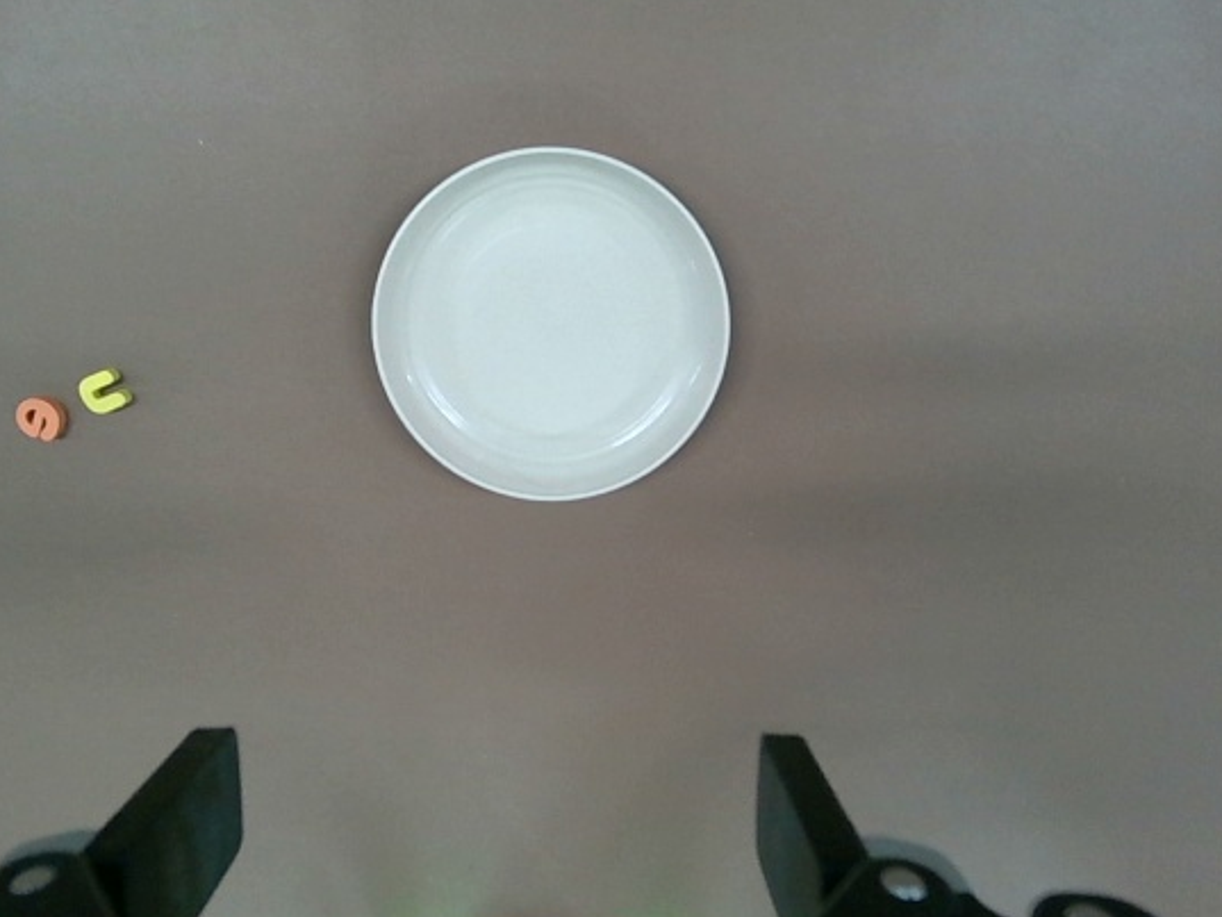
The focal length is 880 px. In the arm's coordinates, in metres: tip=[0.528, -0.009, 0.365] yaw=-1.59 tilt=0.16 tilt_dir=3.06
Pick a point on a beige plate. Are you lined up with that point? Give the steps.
Beige plate: pixel (554, 324)
Going straight down, the gripper lands at: (546, 364)
Offset right in the picture: about 0.005 m
Offset up in the picture: about 0.023 m
Picture right, in the arm's axes = (cos(yaw), sin(yaw)) = (cos(-1.59), sin(-1.59)) = (-0.019, -1.000)
Picture up, in the arm's axes = (-sin(yaw), cos(yaw)) = (1.000, -0.019)
Move = offset right * picture right + offset up * picture up = 0.005 * (-0.019, -1.000) + 0.023 * (1.000, -0.019) = (0.023, -0.005) m
Goal = tip + move = (0.528, -0.009) + (0.023, -0.005) = (0.551, -0.014) m
Distance to move = sqrt(0.023^2 + (-0.005)^2) = 0.024 m
Lined up (within 0.02 m)? 0.024 >= 0.02, so no
